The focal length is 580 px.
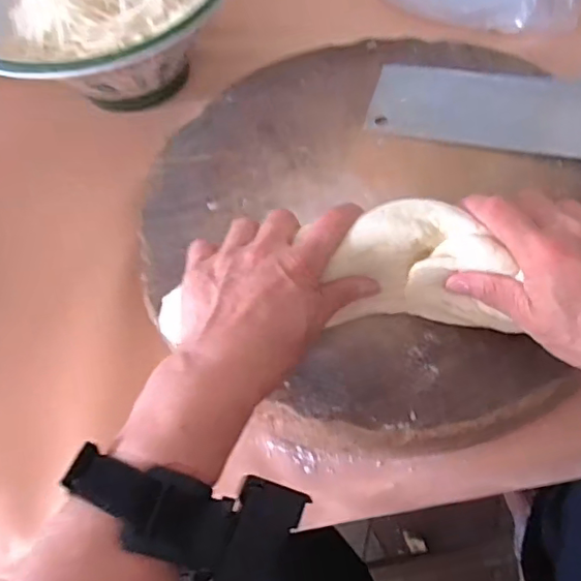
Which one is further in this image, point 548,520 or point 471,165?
point 548,520

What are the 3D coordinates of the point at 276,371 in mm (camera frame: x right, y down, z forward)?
(-5, 43, 303)

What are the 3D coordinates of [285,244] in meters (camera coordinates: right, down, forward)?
(0.000, -0.024, 0.336)

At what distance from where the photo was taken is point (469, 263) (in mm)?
321

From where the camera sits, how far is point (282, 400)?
1.160 ft

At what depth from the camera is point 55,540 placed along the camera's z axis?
24.7 cm

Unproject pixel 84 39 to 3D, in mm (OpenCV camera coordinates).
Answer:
(-153, -191, 507)

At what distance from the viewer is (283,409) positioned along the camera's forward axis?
352 mm

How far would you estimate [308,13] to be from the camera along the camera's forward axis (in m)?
0.633

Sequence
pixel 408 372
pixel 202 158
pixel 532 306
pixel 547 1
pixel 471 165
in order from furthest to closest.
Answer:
pixel 547 1
pixel 202 158
pixel 471 165
pixel 408 372
pixel 532 306

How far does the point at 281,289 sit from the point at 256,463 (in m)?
0.125

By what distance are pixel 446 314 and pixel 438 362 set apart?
3.0 cm

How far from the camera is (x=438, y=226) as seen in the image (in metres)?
0.326

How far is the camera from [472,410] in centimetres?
32.5

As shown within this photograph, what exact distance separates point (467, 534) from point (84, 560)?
914mm

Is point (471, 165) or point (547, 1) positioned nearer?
point (471, 165)

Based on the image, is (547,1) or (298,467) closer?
(298,467)

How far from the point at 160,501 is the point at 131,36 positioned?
382 millimetres

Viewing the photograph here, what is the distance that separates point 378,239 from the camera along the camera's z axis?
1.087ft

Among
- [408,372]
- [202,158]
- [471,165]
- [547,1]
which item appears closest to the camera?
[408,372]

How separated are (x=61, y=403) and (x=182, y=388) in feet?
0.610

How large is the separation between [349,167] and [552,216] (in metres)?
0.175

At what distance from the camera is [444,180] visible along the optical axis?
42.9cm
